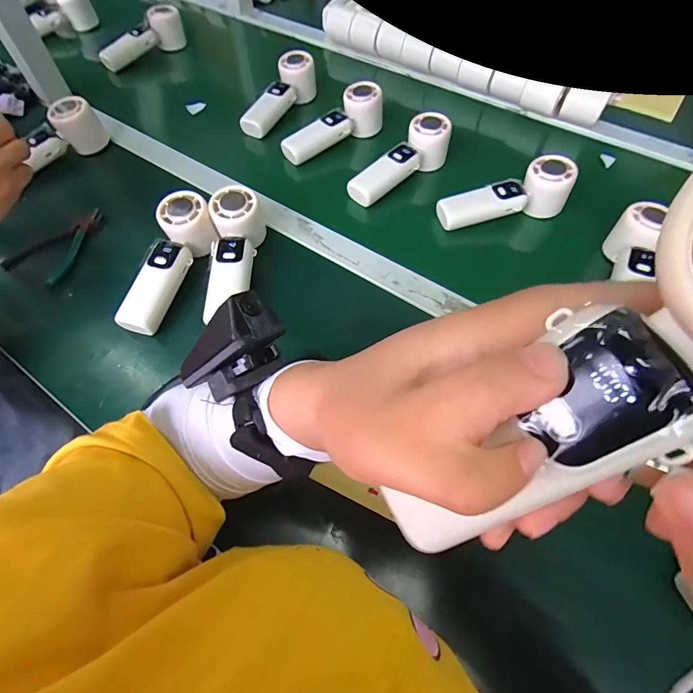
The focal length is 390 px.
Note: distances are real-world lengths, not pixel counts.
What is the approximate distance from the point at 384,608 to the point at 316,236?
1.291 ft

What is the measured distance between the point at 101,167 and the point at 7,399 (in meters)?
0.37

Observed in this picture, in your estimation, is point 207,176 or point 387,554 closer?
point 387,554

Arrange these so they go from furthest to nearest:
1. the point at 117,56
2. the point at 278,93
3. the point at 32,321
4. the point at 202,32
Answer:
the point at 202,32 → the point at 117,56 → the point at 278,93 → the point at 32,321

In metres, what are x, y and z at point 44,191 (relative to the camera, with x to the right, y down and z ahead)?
(-0.414, -0.212, 0.537)

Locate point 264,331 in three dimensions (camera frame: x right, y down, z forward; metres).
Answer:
(-0.041, -0.008, 0.196)

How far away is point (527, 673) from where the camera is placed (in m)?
0.35

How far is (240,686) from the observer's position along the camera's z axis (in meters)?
0.16

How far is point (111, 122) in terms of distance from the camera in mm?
568

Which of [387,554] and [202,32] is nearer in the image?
[387,554]

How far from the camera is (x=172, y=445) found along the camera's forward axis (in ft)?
0.84

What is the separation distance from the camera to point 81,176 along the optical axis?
0.58 metres

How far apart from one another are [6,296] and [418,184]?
516mm

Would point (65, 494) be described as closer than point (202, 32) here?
Yes

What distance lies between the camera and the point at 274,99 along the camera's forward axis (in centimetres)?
59.9

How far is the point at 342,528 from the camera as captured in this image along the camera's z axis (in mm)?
427

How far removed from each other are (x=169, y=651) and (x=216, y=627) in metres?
0.02

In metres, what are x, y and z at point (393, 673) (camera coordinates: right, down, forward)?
(0.024, 0.165, 0.198)

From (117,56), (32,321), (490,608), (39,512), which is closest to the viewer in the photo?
(39,512)

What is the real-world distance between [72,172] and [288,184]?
0.31 m

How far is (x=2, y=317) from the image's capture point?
0.40m

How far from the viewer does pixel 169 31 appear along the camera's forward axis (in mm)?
721

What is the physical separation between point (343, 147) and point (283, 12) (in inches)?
21.44
